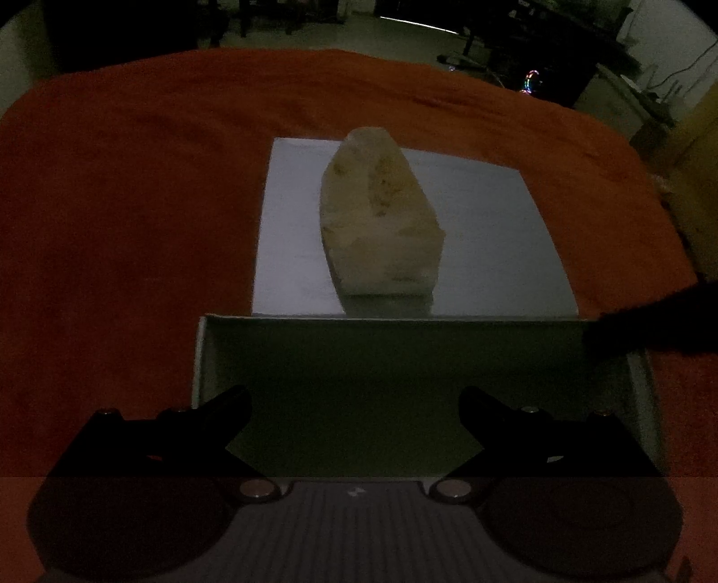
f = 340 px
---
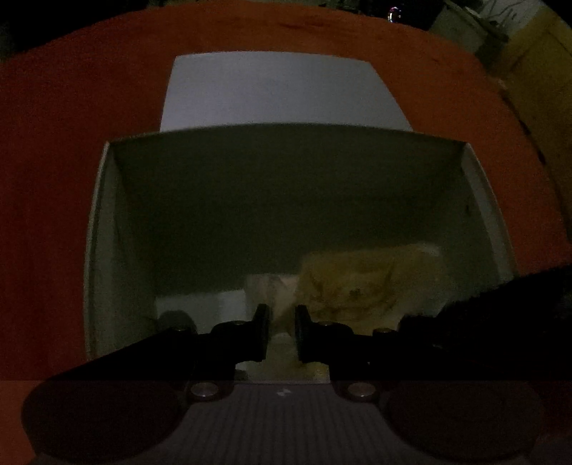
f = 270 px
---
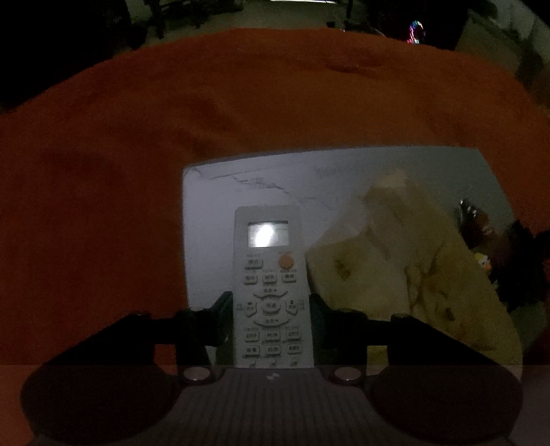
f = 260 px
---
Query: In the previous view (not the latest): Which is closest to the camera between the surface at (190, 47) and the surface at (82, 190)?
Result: surface at (82, 190)
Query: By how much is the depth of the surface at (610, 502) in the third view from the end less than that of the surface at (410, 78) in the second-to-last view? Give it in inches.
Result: 16.6
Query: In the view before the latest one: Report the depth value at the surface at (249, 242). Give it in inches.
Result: 10.6
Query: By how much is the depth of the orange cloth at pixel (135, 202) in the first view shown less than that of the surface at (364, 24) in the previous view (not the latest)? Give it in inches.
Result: 8.0
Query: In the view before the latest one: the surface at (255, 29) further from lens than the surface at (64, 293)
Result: Yes
